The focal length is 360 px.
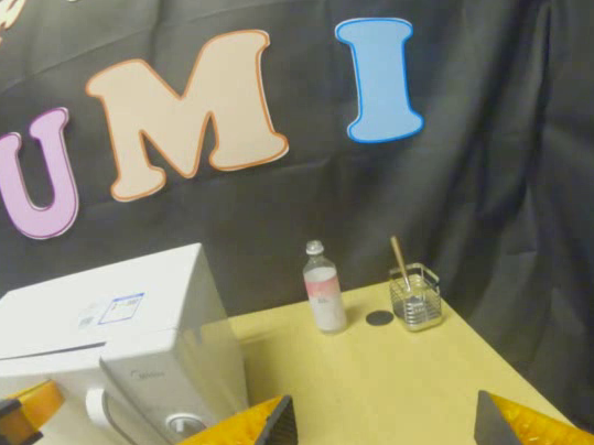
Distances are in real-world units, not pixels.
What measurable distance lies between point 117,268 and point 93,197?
249 mm

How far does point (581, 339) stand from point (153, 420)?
0.941 m

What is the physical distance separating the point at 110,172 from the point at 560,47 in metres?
1.005

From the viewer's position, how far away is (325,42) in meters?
0.601

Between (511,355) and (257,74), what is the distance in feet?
3.427

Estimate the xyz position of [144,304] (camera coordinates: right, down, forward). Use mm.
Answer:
(-172, 95, 357)

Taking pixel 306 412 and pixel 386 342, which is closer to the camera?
pixel 306 412

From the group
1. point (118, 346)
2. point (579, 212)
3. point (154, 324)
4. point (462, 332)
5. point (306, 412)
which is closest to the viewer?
point (118, 346)

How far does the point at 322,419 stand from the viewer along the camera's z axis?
1.395 ft

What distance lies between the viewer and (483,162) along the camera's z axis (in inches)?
28.18

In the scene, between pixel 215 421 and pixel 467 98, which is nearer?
pixel 215 421

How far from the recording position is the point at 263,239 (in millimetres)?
717

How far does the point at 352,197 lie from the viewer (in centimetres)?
71.6

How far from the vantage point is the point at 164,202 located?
2.191 ft

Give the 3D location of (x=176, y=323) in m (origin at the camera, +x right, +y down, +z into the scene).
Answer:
(-0.117, 0.102, 0.309)

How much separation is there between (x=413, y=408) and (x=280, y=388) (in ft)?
0.701

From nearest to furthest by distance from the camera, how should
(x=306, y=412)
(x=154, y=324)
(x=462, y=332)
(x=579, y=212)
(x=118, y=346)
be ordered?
(x=118, y=346)
(x=154, y=324)
(x=306, y=412)
(x=462, y=332)
(x=579, y=212)

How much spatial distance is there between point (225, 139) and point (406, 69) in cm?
38.2

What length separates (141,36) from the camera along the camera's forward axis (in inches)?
21.89

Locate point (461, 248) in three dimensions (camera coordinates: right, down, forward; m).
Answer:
(0.381, 0.065, 0.767)

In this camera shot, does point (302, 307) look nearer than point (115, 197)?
No

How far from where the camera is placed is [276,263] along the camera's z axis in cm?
73.6

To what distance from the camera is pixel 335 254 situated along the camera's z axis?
2.459 feet
